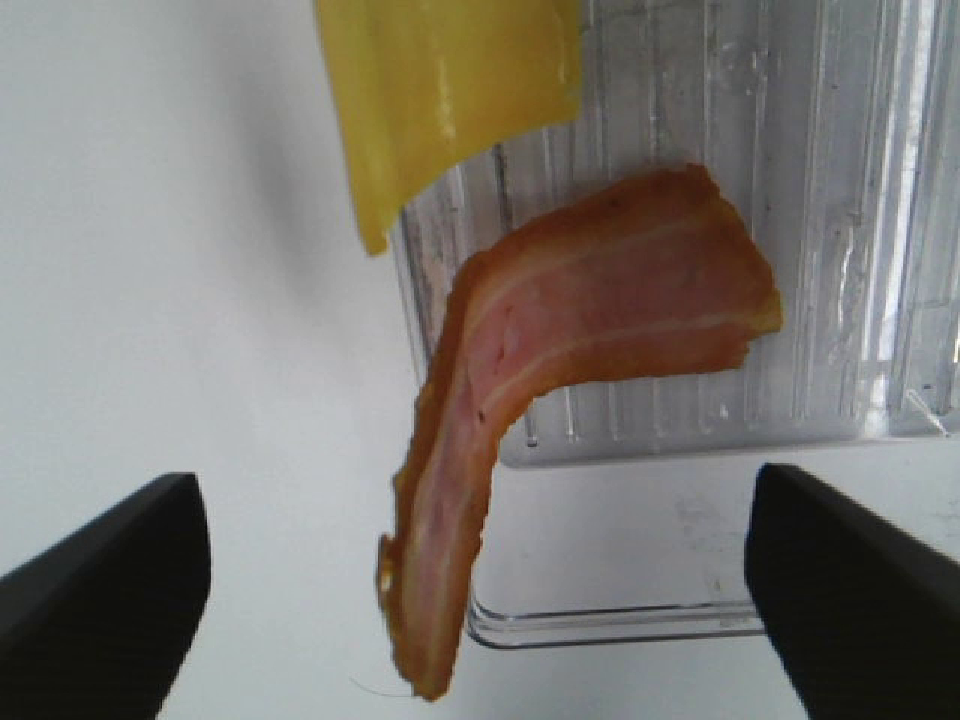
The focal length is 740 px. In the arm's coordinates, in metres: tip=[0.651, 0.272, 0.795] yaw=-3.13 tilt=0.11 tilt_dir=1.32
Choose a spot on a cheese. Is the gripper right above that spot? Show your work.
Cheese: pixel (437, 77)
Spot straight below the gripper: (478, 443)
Offset right in the image ≈ -0.008 m
Offset up in the image ≈ 0.064 m
Image right, in the arm's axes = (cos(yaw), sin(yaw)) = (cos(-3.13), sin(-3.13)) = (-1.000, -0.012)
Image up, in the arm's axes = (-sin(yaw), cos(yaw)) = (0.012, -1.000)
Move = offset right × image right + offset up × image up = -0.008 × (-1.000, -0.012) + 0.064 × (0.012, -1.000) = (0.009, -0.064) m
Target = tip + move = (0.651, 0.272) + (0.009, -0.064) = (0.660, 0.208) m
Distance to move = √(0.009² + (-0.064)²) = 0.065 m
Lined up (within 0.02 m)? 0.065 ≥ 0.02, so no
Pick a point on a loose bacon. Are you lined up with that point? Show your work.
Loose bacon: pixel (585, 321)
Spot straight below the gripper: (478, 443)
Offset right in the image ≈ 0.023 m
Offset up in the image ≈ 0.009 m
Image right, in the arm's axes = (cos(yaw), sin(yaw)) = (cos(-3.13), sin(-3.13)) = (-1.000, -0.012)
Image up, in the arm's axes = (-sin(yaw), cos(yaw)) = (0.012, -1.000)
Move = offset right × image right + offset up × image up = 0.023 × (-1.000, -0.012) + 0.009 × (0.012, -1.000) = (-0.023, -0.009) m
Target = tip + move = (0.651, 0.272) + (-0.023, -0.009) = (0.628, 0.263) m
Distance to move = √((-0.023)² + (-0.009)²) = 0.025 m
Lined up (within 0.02 m)? 0.025 ≥ 0.02, so no
